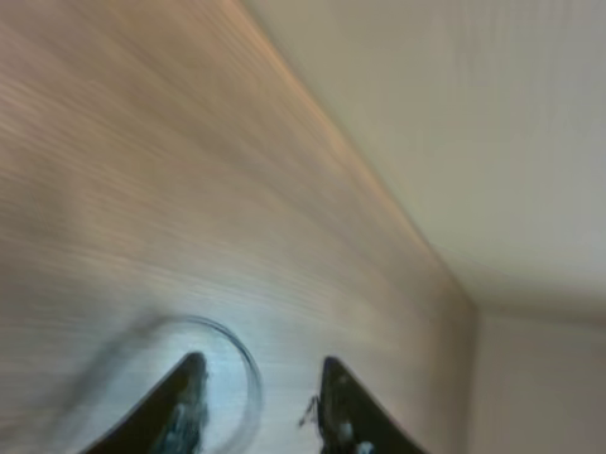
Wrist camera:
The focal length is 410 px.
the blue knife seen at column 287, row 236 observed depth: Not found
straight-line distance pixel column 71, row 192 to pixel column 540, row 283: 781 millimetres
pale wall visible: Yes
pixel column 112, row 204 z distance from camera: 186 millimetres
